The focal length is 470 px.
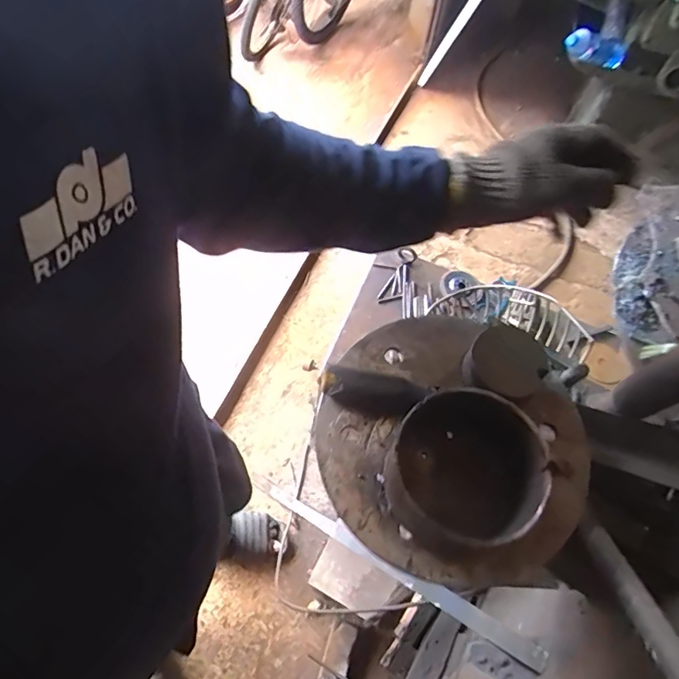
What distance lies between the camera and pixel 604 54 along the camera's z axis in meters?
1.420

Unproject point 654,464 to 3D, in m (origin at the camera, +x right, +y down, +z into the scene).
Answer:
(0.301, 0.119, 0.452)

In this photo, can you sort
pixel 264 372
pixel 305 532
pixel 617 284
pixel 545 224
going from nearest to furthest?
1. pixel 617 284
2. pixel 305 532
3. pixel 264 372
4. pixel 545 224

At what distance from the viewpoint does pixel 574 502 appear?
40.6 centimetres

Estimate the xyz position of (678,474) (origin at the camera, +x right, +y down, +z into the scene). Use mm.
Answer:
(313, 125, 438)

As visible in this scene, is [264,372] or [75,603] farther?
[264,372]

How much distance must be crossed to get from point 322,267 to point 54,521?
1.261 metres

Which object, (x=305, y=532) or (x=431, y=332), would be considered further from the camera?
(x=305, y=532)

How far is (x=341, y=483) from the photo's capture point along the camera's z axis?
1.339ft

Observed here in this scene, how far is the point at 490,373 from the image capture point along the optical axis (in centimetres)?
43.2

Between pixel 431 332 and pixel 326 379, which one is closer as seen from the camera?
pixel 326 379

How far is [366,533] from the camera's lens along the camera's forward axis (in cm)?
39.2

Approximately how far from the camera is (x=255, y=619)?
108.3 centimetres

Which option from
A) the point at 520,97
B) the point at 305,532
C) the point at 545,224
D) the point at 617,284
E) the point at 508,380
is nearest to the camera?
the point at 508,380

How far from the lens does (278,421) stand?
1.304m

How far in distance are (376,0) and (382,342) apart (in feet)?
7.626

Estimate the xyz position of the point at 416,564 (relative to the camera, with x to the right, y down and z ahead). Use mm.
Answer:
(62, 183, 384)

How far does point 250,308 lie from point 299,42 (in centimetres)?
138.0

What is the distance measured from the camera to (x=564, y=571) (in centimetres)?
52.1

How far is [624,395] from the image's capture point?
0.461 metres

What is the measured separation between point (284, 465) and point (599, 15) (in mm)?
1735

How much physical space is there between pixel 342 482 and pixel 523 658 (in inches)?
15.33

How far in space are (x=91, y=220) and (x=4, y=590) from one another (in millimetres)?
296
